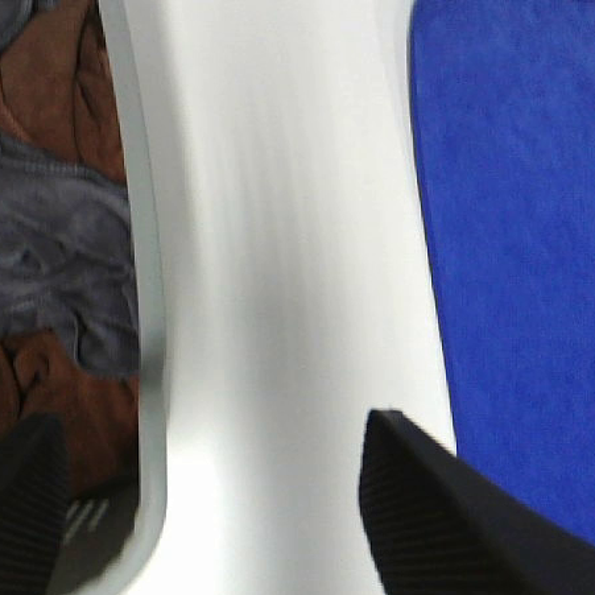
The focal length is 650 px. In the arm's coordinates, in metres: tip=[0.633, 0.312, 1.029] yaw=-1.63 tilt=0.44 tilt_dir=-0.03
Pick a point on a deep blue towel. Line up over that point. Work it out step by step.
Deep blue towel: at (523, 85)
Spot straight below the gripper: (205, 373)
Gap right in the image ~ 0.208 m
Gap up in the image ~ 0.196 m
Image right, in the arm's axes = (cos(yaw), sin(yaw)) = (cos(-1.63), sin(-1.63)) = (-0.059, -0.998)
Image up, in the arm's axes = (-sin(yaw), cos(yaw)) = (0.998, -0.059)
Move = gap right * image right + gap up * image up = 0.208 * (-0.059, -0.998) + 0.196 * (0.998, -0.059) = (0.183, -0.219) m
Goal = tip + move = (0.633, 0.312) + (0.183, -0.219) = (0.816, 0.093) m
Distance to move = sqrt(0.183**2 + (-0.219)**2) = 0.285 m
Lined up to begin with (within 0.02 m)? 0.285 >= 0.02, so no
